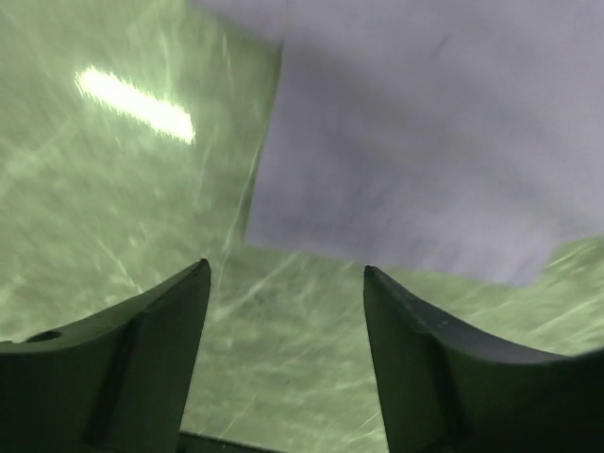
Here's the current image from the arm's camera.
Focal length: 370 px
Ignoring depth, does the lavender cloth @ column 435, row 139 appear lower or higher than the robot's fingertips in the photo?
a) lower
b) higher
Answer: b)
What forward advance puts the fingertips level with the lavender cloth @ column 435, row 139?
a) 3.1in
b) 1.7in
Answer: a)
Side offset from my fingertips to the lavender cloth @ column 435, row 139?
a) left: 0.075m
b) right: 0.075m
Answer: b)
